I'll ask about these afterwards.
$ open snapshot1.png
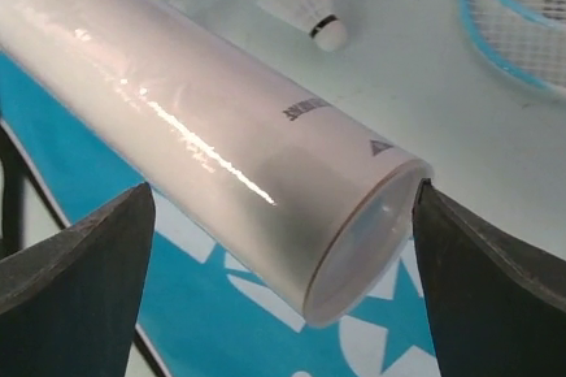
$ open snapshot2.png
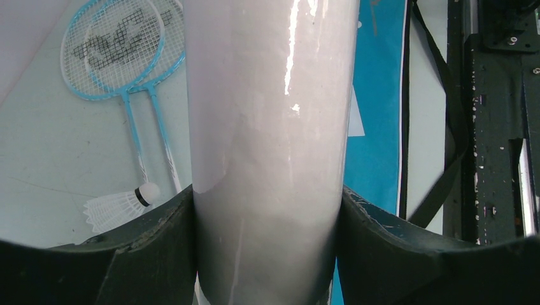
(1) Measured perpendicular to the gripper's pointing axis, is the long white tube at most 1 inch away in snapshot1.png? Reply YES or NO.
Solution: YES.
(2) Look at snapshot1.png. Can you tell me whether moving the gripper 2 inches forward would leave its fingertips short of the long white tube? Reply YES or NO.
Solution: NO.
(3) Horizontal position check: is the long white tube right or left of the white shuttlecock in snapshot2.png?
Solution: Right.
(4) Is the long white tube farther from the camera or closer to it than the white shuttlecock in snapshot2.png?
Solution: Closer.
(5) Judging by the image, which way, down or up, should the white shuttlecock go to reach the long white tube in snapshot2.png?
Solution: Up.
